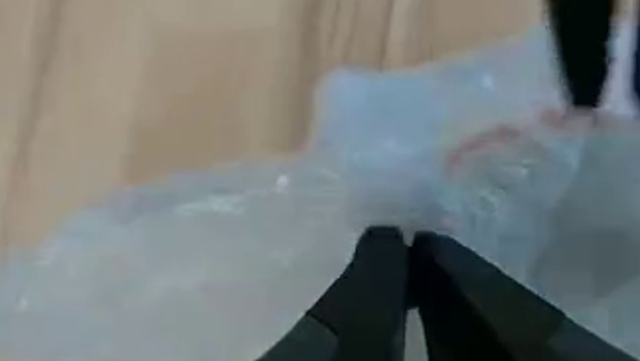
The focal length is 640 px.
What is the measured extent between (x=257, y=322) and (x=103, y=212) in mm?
47

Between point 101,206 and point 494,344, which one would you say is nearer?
point 494,344

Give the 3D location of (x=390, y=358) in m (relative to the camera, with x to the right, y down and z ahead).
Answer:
(0.007, 0.018, 0.065)

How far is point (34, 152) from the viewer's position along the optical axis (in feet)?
0.542

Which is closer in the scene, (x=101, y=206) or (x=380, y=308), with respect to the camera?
(x=380, y=308)

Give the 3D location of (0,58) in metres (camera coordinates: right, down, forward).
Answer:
(-0.080, -0.031, 0.168)

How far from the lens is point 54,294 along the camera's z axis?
16.3cm

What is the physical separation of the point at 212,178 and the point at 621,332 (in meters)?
0.097

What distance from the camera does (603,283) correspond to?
12.6 centimetres

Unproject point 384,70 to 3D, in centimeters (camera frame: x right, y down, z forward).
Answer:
(1.6, -2.6, 15.1)

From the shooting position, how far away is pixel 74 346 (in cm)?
16.2

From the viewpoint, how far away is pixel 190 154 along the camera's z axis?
0.518 feet

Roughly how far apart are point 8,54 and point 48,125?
0.071 ft

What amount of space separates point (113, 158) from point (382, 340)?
11.2 cm

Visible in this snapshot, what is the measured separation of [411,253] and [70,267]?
0.299 ft

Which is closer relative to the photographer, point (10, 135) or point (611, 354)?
point (611, 354)

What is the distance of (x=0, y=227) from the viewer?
0.544 ft

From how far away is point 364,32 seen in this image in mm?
153

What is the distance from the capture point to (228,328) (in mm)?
153

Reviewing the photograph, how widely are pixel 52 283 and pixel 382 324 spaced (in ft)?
0.382

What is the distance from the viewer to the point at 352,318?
0.074 m
